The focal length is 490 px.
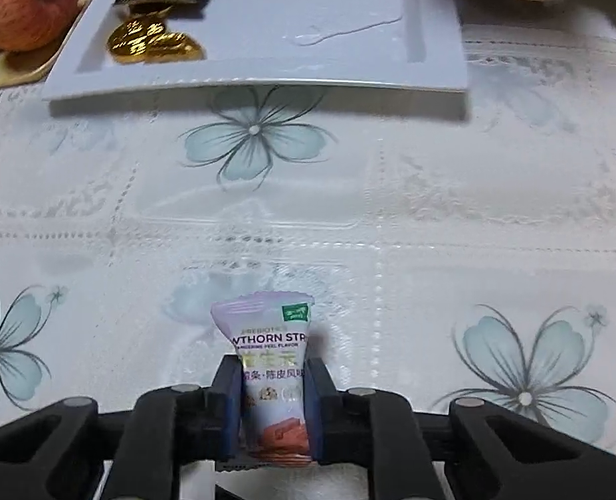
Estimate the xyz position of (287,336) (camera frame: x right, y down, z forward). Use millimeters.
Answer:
(-6, 25, 143)

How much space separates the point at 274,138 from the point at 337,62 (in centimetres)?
5.2

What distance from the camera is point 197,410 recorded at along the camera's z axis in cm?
10.2

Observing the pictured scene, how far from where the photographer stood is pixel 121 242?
9.18 inches

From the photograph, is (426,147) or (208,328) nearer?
(208,328)

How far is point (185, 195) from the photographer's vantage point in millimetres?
241

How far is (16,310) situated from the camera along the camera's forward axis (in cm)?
22.4

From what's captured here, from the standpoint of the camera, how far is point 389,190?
231mm

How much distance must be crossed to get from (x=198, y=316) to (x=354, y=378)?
0.240 feet

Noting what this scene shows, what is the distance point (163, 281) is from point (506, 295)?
0.504 ft

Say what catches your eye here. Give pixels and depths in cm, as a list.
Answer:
- white rectangular plate [330, 32]: 27.9 cm
- pale purple hawthorn strip packet [267, 337]: 14.3 cm

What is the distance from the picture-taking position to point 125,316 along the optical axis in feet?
0.710

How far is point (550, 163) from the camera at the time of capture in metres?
0.228

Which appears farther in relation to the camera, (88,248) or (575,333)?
(88,248)

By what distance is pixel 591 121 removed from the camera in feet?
0.776

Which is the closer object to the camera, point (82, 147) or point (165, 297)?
point (165, 297)

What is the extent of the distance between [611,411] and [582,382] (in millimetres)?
20

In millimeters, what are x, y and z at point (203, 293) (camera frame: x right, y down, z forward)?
(-46, 19, 218)
